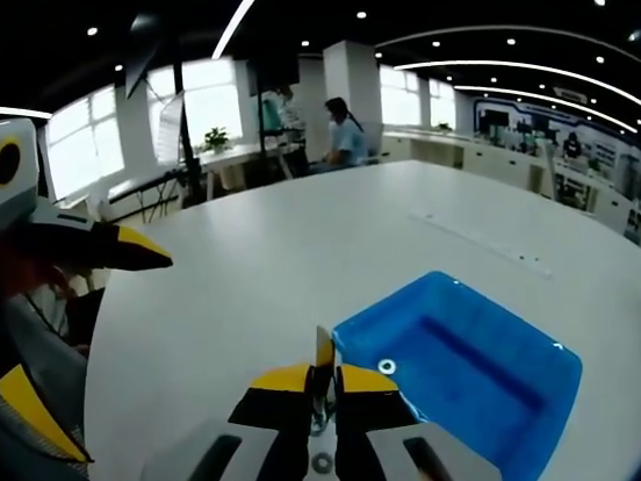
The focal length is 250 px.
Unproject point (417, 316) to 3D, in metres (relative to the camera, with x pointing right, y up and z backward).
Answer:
(0.089, -0.070, -0.206)

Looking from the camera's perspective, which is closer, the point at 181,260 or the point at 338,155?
the point at 181,260

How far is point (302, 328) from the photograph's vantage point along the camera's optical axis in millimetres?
228

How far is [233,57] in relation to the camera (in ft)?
10.910

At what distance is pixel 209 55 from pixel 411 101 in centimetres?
428.5

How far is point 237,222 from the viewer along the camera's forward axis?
1.600 feet

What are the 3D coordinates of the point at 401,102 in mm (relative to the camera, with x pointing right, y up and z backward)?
(1742, 2997, -4518)

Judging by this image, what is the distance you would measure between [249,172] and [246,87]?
2.378 meters

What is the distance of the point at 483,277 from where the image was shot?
0.879 feet

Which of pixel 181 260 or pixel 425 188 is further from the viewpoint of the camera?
pixel 425 188

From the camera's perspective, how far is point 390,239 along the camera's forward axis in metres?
0.375

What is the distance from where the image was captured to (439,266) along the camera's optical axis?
301mm

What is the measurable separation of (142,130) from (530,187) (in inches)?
215.04

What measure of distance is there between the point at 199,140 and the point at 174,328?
171.60 inches

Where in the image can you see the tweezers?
(325, 351)

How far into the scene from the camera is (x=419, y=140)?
9.121ft

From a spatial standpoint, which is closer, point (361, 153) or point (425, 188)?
point (425, 188)

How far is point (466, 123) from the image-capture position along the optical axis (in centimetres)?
514.1
